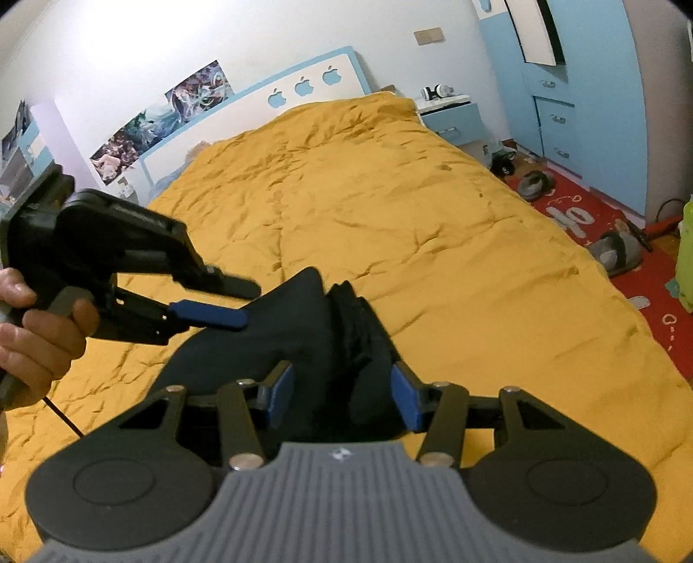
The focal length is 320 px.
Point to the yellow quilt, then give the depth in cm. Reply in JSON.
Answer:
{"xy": [390, 208], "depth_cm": 46.2}

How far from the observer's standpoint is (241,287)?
0.194 metres

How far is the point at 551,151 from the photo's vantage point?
52.77 inches

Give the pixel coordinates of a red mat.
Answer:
[606, 225]

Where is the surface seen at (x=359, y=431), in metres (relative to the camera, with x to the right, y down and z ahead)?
(0.009, 0.074, 0.160)

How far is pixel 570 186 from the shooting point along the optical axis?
48.24 inches

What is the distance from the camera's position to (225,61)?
1.487m

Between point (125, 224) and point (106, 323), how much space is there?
9.0 centimetres

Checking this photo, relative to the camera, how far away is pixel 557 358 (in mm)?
181

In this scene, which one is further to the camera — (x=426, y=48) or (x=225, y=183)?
(x=426, y=48)

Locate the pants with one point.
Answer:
(302, 338)

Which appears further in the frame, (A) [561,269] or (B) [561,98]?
(B) [561,98]

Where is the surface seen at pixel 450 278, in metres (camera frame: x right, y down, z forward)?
(0.101, -0.012, 0.293)

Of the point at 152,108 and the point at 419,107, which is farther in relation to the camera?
the point at 152,108

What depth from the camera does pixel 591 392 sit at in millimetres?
151

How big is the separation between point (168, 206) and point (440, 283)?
4.569 ft

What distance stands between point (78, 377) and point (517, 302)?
785mm

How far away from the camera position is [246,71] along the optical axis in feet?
5.055

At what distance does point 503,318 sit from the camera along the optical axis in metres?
0.233

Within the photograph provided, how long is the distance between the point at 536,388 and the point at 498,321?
0.073 meters
